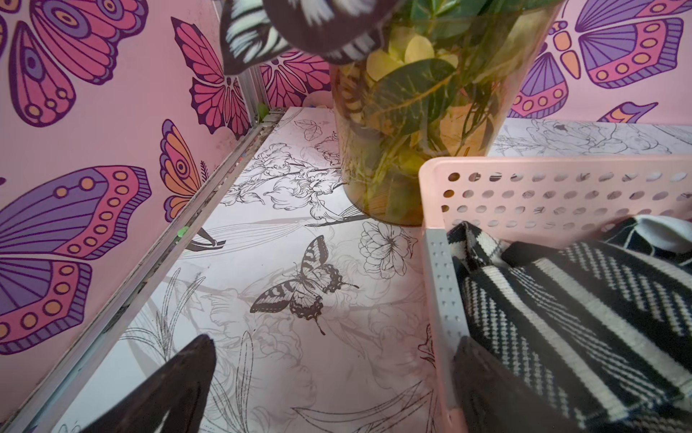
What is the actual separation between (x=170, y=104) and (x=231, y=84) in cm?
13.4

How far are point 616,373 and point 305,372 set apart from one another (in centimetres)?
16.2

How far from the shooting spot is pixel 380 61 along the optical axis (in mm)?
145

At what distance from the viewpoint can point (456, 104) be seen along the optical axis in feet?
0.51

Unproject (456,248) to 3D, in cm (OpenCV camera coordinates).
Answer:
(10.2, 2.8, 20.3)

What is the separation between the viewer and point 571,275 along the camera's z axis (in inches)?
5.89

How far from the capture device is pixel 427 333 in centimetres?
17.7

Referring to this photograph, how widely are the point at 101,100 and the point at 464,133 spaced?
0.34m

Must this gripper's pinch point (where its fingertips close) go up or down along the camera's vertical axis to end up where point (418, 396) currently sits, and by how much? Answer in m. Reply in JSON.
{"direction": "down", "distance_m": 0.059}

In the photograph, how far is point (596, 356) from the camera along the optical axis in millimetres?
114

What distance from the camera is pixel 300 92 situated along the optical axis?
17.57 inches

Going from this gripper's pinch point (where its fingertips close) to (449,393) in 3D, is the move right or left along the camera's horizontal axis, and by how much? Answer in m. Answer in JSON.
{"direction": "right", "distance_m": 0.045}

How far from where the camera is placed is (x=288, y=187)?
11.68 inches

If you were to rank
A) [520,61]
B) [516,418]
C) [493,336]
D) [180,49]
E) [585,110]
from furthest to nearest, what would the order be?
1. [585,110]
2. [180,49]
3. [520,61]
4. [493,336]
5. [516,418]

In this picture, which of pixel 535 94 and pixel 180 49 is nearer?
pixel 180 49

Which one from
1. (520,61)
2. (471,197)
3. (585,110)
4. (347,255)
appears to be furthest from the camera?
(585,110)

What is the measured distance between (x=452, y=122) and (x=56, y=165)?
33.2cm

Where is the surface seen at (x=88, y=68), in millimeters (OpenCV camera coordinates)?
(-234, -128, 230)

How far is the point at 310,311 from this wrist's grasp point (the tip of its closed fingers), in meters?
0.11

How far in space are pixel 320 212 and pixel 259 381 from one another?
0.494 feet

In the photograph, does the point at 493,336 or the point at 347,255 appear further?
the point at 347,255

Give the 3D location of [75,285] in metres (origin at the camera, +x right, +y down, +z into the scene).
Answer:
(-0.253, 0.067, 0.237)

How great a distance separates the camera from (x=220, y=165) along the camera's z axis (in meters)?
0.40

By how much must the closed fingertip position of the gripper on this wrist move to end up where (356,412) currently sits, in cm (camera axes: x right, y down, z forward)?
(1.4, 6.7, 5.7)

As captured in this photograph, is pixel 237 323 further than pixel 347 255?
No

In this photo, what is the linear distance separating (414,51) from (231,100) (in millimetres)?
381

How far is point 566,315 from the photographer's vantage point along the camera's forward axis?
13.2cm
